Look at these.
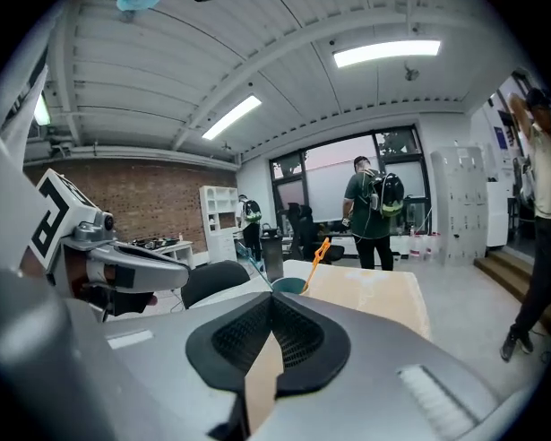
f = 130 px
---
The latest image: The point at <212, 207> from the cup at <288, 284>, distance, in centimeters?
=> 312cm
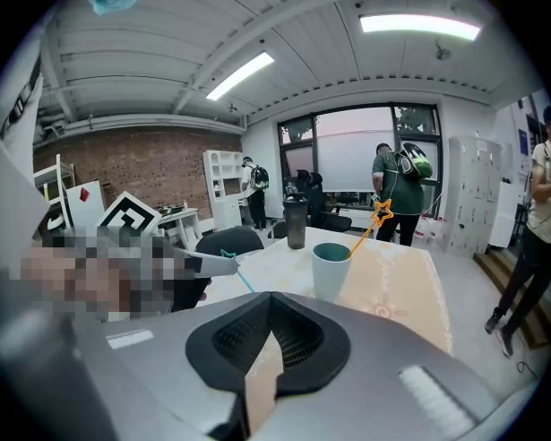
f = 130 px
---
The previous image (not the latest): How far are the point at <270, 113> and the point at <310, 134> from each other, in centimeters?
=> 95cm
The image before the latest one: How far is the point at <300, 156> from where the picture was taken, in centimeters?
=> 307cm
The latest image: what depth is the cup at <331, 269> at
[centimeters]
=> 22cm
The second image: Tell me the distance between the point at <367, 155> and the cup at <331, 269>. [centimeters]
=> 297cm
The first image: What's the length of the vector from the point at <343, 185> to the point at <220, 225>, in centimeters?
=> 300cm
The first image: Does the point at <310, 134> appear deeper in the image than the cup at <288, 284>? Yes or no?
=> yes
